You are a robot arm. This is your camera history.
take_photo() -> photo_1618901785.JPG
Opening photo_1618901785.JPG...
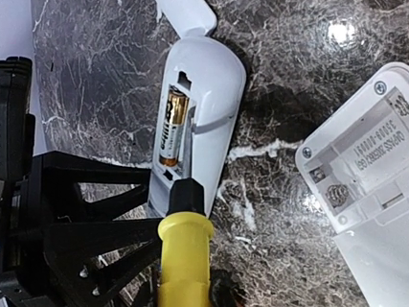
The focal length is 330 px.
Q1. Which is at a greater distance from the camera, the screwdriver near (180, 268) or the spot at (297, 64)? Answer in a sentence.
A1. Ranking the screwdriver near (180, 268) and the spot at (297, 64) by depth, the farther comes out as the spot at (297, 64).

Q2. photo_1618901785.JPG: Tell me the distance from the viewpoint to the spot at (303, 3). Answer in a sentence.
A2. The range from the camera to the spot at (303, 3) is 11.2 centimetres.

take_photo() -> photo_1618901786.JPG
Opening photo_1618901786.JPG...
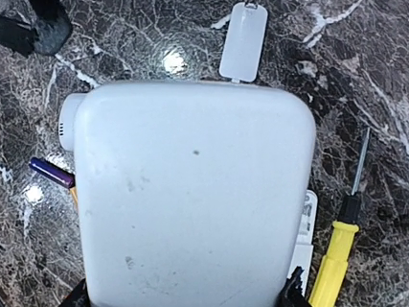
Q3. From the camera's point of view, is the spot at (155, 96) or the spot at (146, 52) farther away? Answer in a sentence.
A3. Depth comparison of the spot at (146, 52) and the spot at (155, 96): the farther is the spot at (146, 52).

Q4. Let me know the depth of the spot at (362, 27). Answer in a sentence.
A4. Measured from the camera, the spot at (362, 27) is 22.6 centimetres away.

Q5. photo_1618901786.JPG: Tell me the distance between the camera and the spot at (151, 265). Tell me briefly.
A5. The scene depth at the spot at (151, 265) is 7.2 centimetres.

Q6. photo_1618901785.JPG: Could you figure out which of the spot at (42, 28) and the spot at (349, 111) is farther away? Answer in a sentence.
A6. Comparing the spot at (349, 111) and the spot at (42, 28), the more distant object is the spot at (42, 28).

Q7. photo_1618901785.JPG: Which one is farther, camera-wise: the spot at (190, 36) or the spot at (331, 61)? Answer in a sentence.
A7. Out of the spot at (190, 36) and the spot at (331, 61), the one further from the camera is the spot at (190, 36).

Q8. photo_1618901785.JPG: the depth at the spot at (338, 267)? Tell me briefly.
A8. The depth of the spot at (338, 267) is 12.7 centimetres.

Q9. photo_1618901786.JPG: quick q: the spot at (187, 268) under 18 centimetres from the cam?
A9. Yes

